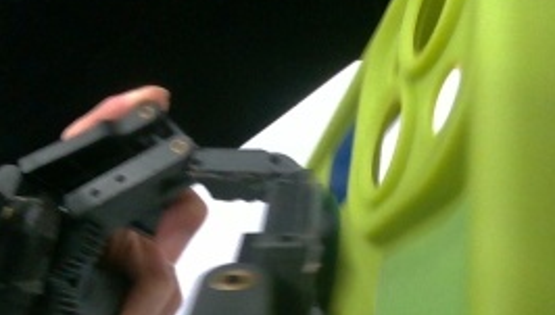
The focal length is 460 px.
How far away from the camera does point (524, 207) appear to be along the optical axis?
5.6 centimetres

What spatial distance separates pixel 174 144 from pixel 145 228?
0.126ft

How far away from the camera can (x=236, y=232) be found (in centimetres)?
47.0

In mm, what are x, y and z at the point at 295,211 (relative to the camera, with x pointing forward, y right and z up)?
(105, 4, -13)

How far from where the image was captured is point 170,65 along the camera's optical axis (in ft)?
3.805

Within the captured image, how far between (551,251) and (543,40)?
0.031m

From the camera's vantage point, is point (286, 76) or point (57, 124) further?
point (286, 76)

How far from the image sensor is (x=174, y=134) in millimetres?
168

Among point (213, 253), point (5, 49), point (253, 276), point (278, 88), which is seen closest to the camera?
point (253, 276)

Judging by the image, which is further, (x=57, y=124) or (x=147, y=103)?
(x=57, y=124)

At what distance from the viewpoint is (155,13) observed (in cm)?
111.6

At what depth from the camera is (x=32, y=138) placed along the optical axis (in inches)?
41.95

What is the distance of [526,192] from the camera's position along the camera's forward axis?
0.186 feet

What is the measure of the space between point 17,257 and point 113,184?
0.038 m

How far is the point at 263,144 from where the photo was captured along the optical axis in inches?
24.02

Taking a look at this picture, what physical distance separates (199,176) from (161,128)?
26 mm

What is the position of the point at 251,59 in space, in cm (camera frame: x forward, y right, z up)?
(125.6, -6.9, 26.5)

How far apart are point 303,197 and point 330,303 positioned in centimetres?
3.0

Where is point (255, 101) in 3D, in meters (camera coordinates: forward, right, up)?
(1.295, -0.060, 0.157)

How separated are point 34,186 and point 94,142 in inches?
1.12

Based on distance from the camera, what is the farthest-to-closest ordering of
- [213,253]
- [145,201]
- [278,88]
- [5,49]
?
[278,88] > [5,49] > [213,253] > [145,201]

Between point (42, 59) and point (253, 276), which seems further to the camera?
point (42, 59)

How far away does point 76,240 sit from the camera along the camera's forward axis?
163 millimetres
